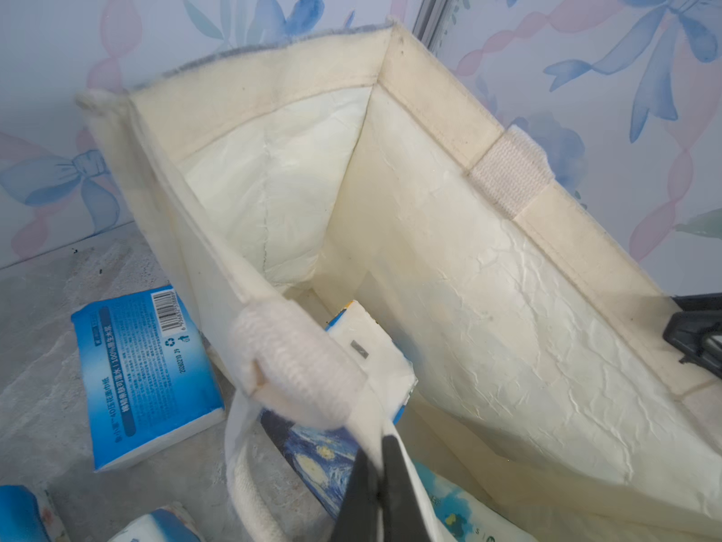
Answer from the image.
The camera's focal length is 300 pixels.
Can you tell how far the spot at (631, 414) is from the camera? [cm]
around 17.3 cm
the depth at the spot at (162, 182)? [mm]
around 98 mm
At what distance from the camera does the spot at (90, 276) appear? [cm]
around 36.2 cm
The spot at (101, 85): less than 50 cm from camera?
yep
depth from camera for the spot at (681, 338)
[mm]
around 140 mm
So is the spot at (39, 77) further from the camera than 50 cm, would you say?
nope
